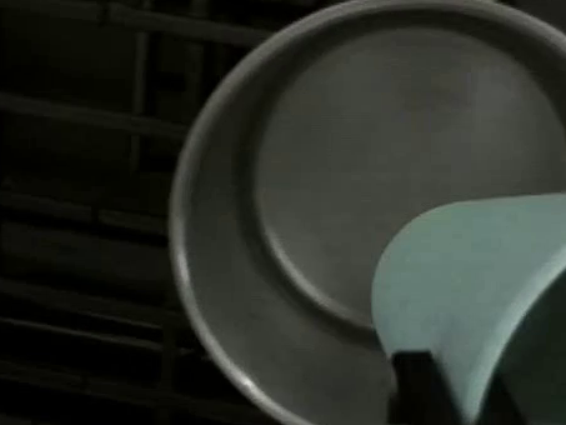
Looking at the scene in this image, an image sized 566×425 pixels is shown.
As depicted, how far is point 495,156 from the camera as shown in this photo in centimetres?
43.6

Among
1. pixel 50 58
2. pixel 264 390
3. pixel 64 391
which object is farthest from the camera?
pixel 64 391

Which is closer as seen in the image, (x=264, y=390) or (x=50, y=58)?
(x=264, y=390)

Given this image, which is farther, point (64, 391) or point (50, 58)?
point (64, 391)

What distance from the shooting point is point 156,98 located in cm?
48.8

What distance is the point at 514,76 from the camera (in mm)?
421

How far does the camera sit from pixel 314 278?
1.516 feet

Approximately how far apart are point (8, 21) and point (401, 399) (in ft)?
1.275

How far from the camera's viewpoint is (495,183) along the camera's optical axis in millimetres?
440

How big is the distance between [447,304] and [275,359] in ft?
0.816

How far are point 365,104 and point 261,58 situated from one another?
101mm

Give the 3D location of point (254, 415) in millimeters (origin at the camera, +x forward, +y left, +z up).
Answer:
(509, 16, -115)

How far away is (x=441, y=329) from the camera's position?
171mm

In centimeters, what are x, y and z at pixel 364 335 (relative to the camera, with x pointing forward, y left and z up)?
(46.3, -4.1, -6.3)

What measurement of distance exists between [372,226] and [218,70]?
113mm

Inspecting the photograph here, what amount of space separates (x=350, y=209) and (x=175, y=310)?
12.3 cm

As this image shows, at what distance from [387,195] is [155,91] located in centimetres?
13.5

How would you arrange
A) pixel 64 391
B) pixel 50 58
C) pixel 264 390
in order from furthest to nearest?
pixel 64 391 > pixel 50 58 > pixel 264 390

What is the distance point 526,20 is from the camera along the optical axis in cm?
32.9

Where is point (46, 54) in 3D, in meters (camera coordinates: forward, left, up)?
(0.484, 0.122, 0.081)

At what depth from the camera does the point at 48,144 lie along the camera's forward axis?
50.8 cm

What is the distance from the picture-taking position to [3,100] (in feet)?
1.548

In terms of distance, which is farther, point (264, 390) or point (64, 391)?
point (64, 391)
